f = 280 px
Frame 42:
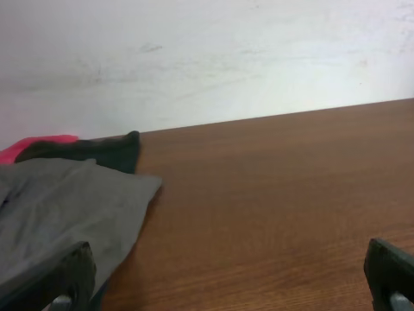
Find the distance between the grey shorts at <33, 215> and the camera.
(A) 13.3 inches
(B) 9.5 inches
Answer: A
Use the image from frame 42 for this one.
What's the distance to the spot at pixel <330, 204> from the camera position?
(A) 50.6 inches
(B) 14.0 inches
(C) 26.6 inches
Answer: B
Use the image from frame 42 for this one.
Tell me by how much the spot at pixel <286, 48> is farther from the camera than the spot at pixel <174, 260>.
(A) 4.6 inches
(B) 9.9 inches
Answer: B
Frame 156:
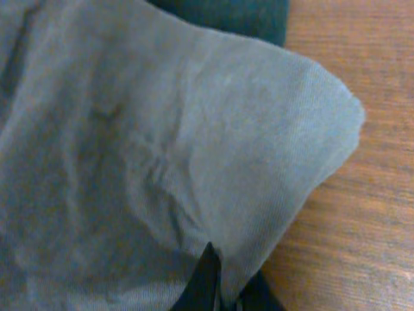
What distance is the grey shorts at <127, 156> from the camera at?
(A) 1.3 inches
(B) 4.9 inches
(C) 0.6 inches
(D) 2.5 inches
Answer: B
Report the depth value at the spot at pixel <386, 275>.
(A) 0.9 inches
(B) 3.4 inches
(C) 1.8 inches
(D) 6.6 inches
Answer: B
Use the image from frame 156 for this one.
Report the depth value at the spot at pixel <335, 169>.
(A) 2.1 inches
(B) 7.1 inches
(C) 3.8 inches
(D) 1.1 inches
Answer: C
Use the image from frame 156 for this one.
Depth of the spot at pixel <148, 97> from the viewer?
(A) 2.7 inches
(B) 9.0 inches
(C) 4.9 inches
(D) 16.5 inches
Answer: C
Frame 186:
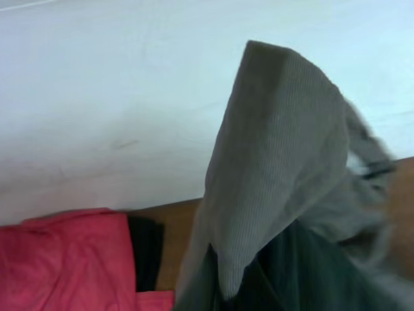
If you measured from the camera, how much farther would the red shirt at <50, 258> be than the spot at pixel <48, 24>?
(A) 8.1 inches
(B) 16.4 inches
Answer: A
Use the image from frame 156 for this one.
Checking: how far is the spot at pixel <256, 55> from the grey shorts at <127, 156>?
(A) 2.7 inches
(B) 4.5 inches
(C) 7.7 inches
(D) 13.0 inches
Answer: A
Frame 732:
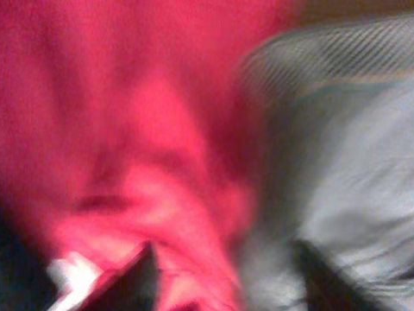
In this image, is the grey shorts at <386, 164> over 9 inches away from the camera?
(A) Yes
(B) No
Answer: B
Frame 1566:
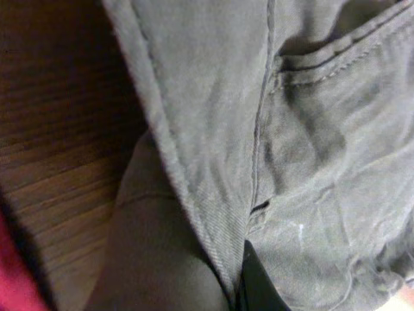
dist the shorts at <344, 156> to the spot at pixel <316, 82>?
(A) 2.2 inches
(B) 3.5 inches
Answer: A
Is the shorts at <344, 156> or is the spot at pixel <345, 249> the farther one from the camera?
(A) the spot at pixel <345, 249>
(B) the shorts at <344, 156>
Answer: A
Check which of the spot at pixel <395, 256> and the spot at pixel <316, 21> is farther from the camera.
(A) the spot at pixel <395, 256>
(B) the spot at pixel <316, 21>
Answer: A
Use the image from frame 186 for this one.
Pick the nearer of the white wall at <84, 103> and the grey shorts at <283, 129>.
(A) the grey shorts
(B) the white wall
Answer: A
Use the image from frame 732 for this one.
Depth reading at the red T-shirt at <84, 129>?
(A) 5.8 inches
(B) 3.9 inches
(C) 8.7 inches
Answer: B
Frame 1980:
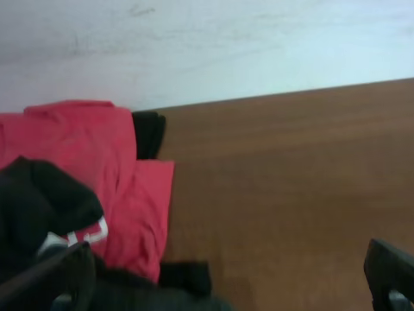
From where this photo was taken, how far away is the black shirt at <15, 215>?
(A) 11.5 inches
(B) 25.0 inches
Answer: A
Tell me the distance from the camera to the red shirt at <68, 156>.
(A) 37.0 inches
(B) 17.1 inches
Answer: B
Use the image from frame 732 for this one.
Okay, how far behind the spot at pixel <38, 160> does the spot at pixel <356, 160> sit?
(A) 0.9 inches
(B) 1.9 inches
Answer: A
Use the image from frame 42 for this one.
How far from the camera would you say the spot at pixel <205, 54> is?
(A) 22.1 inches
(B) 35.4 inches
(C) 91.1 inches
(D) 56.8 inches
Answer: A
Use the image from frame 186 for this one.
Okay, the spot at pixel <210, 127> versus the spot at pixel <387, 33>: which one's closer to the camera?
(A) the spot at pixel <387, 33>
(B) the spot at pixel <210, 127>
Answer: A
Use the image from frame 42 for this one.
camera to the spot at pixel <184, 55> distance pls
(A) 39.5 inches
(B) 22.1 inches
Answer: B
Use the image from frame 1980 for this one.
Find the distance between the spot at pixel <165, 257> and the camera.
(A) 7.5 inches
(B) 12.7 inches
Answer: B
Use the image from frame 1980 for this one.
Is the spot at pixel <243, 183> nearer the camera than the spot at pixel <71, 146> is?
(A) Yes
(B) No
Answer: A
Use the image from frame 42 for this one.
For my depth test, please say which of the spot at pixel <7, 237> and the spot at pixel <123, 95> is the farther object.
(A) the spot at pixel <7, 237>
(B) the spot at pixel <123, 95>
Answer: B
